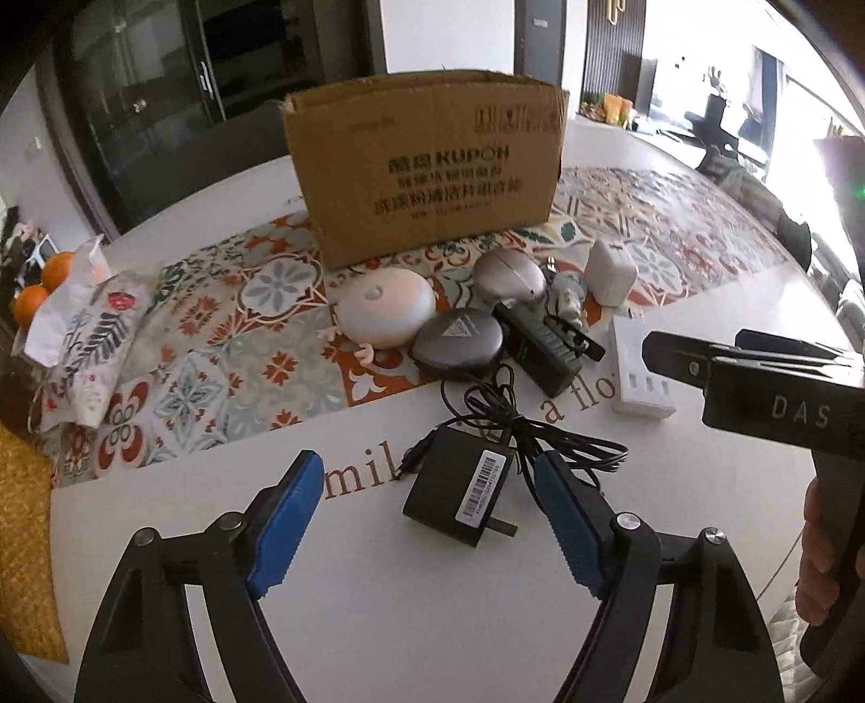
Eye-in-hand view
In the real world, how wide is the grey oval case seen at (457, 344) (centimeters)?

About 5.6 cm, judging by the image.

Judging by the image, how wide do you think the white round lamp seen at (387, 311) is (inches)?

Approximately 2.8 in.

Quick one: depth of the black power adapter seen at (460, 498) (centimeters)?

Approximately 15.1 cm.

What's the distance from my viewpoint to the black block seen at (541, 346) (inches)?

The depth is 7.9 in.

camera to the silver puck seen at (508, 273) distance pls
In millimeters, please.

Roughly 235 mm from the viewpoint.

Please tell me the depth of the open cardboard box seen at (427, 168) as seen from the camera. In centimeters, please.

The camera is 22.3 cm from the open cardboard box seen at (427, 168).

